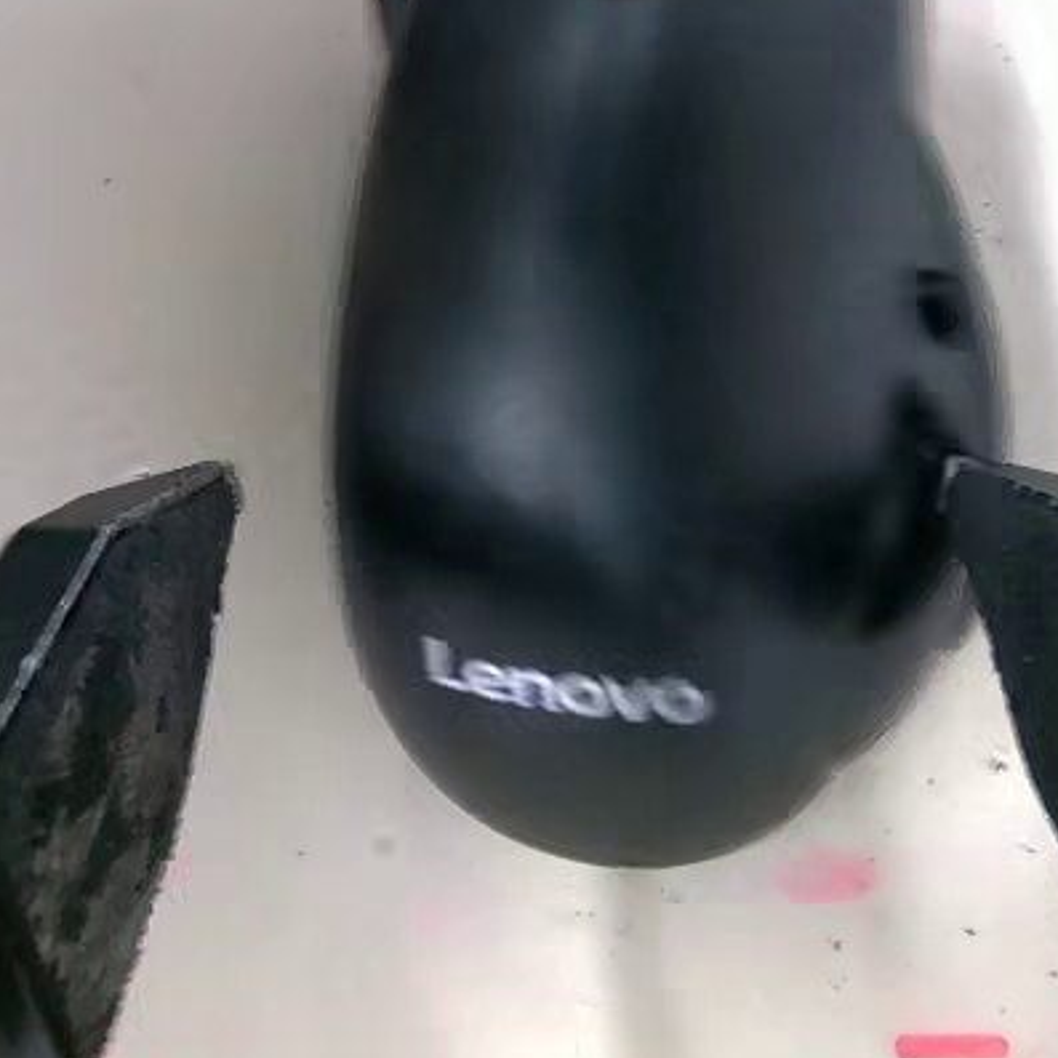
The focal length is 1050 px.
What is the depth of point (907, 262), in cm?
10.3
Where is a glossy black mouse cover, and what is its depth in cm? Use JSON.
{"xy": [664, 361], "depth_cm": 9.5}
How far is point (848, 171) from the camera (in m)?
0.103
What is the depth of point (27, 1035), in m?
0.061
